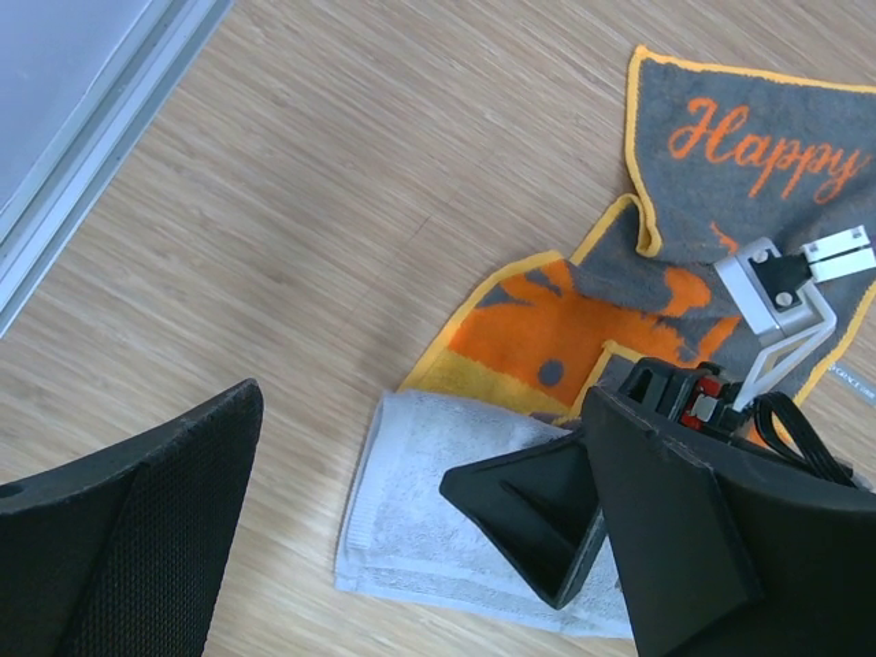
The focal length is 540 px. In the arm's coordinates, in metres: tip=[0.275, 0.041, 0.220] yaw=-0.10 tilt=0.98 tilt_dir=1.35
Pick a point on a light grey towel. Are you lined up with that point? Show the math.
Light grey towel: pixel (408, 548)
Spot straight below the gripper: (375, 387)
Gap right in the picture ≈ 0.022 m
Gap up in the picture ≈ -0.104 m
Picture right, in the arm's axes = (cos(yaw), sin(yaw)) = (cos(-0.10), sin(-0.10)) = (0.995, -0.100)
Picture up, in the arm's axes = (-sin(yaw), cos(yaw)) = (0.100, 0.995)
Move = gap right × picture right + gap up × picture up = 0.022 × (0.995, -0.100) + (-0.104) × (0.100, 0.995) = (0.011, -0.106) m
New position = tip + move = (0.275, 0.041) + (0.011, -0.106) = (0.286, -0.065) m
Distance to move = √(0.011² + (-0.106)²) = 0.107 m
Lined up (within 0.02 m)? 0.107 ≥ 0.02, so no
